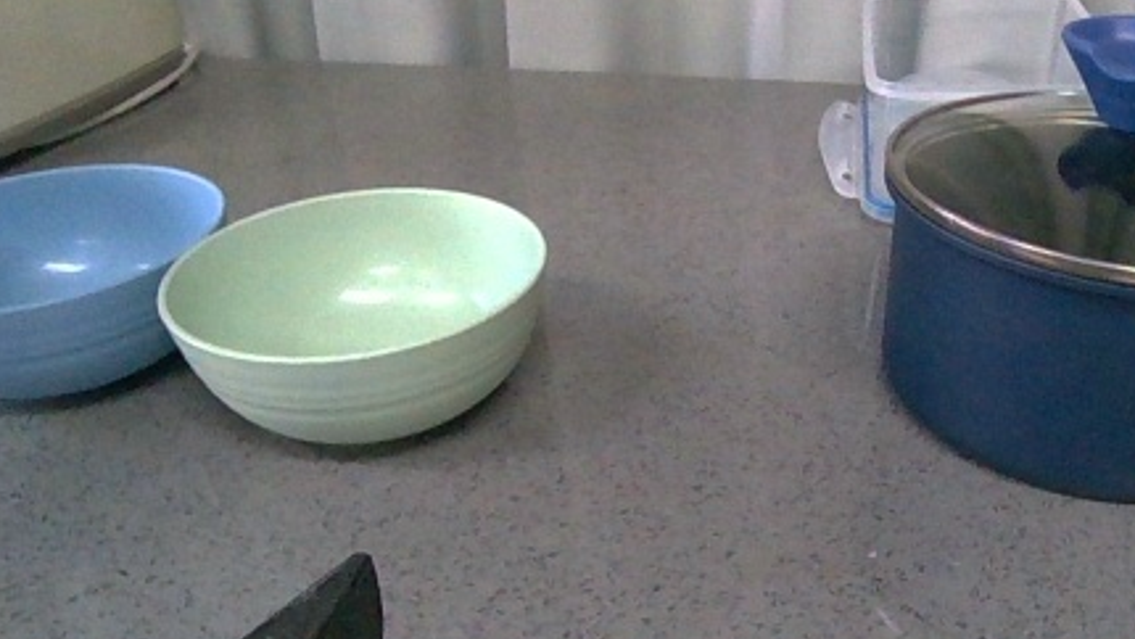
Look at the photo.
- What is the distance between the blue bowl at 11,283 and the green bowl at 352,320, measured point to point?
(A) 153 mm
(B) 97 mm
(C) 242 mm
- (A) 153 mm
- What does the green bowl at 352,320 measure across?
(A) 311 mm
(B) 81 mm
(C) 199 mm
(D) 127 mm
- (D) 127 mm
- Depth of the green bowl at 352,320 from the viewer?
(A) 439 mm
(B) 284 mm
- (A) 439 mm
